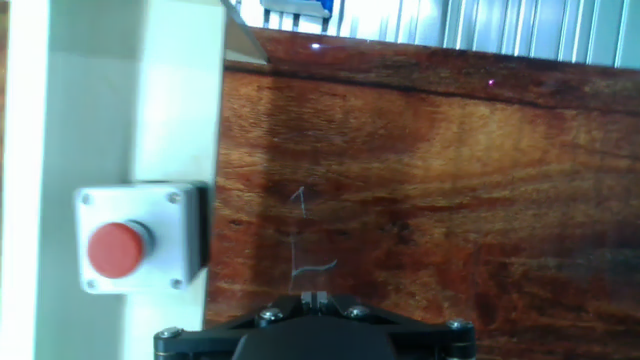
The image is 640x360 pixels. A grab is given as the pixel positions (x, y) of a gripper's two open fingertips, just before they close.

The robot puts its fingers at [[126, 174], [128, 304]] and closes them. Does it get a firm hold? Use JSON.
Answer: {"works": true}

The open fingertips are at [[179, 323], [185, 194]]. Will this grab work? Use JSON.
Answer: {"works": false, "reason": "slips"}

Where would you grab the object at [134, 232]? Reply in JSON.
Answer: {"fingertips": [[123, 305], [134, 173]]}

